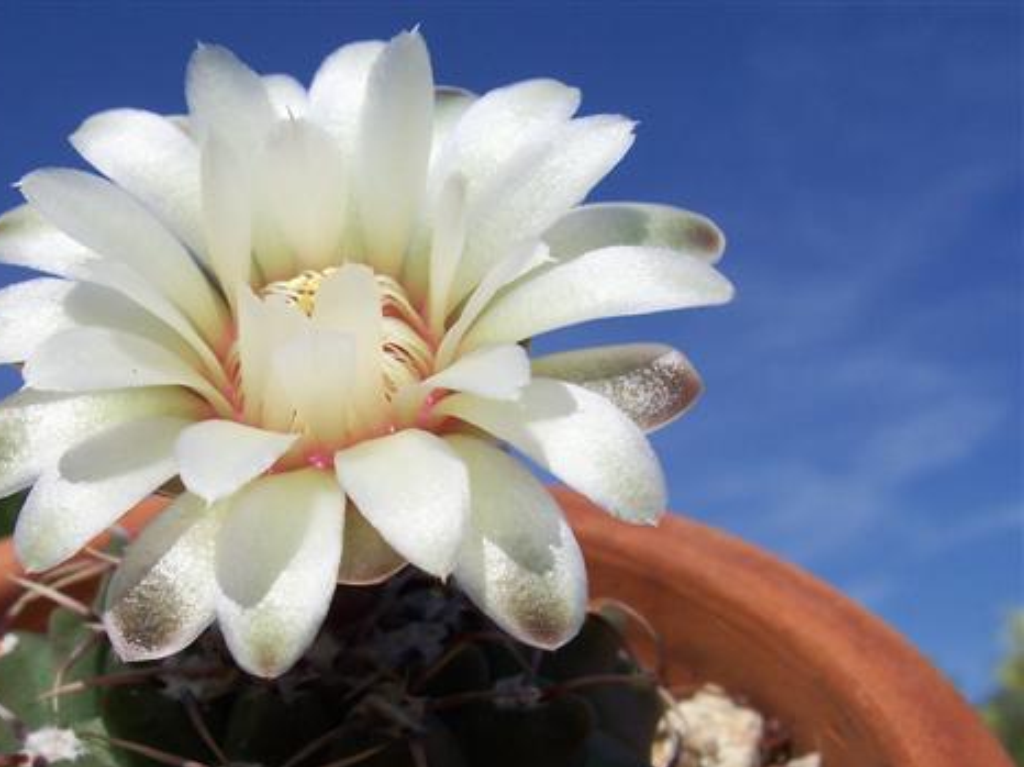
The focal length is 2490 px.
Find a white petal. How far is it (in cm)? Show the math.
Location: (598, 293)
Opposite edges: (473, 324), (715, 271)
Apparent span = sqrt((715 - 473)**2 + (324 - 271)**2) = 248 px
Actual span ~ 1.5 cm
Distance from the camera = focal length * actual span / apparent span = 2490 * 1.5 / 248 = 15.1 cm
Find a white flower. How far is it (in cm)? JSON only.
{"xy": [328, 350], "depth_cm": 14.9}
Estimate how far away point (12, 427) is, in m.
0.155
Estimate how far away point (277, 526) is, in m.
0.146
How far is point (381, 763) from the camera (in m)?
0.159
